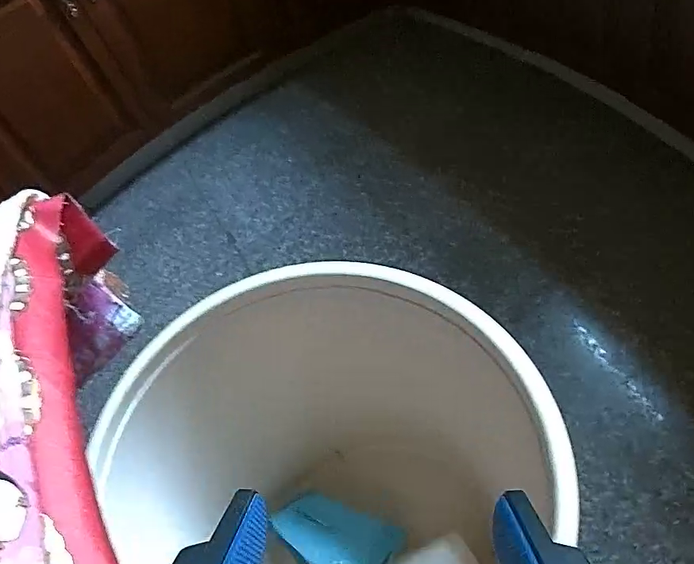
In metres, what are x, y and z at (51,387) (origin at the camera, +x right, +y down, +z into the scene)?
(-0.169, 0.051, 0.238)

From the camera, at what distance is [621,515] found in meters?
0.523

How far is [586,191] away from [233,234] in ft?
2.382

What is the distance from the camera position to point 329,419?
389mm

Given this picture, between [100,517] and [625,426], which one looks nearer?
[100,517]

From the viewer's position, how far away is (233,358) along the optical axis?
315mm

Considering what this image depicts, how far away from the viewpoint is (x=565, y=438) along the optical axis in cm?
20.0

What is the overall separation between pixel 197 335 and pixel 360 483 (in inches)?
7.61

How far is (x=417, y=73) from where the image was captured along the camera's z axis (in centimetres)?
122.4

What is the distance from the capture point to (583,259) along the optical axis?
77.1 cm

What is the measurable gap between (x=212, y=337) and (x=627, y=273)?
0.702 m

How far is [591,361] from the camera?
2.179 ft

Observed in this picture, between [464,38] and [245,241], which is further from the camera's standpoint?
[464,38]

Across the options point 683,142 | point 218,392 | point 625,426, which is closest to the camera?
point 218,392

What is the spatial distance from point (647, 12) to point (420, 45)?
2.396 feet

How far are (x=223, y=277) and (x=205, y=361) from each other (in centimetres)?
69.2

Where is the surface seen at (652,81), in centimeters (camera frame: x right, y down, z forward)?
(58.6, -43.3, 78.3)

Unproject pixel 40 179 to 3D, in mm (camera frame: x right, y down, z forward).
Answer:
(-834, -320, 1146)

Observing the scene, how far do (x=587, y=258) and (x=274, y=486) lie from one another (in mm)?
643

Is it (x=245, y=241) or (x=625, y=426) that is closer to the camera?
(x=625, y=426)

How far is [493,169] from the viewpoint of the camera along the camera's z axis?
94.5cm

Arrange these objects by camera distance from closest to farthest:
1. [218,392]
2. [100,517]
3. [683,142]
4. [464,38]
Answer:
[100,517]
[218,392]
[683,142]
[464,38]

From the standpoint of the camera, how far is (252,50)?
1278 millimetres
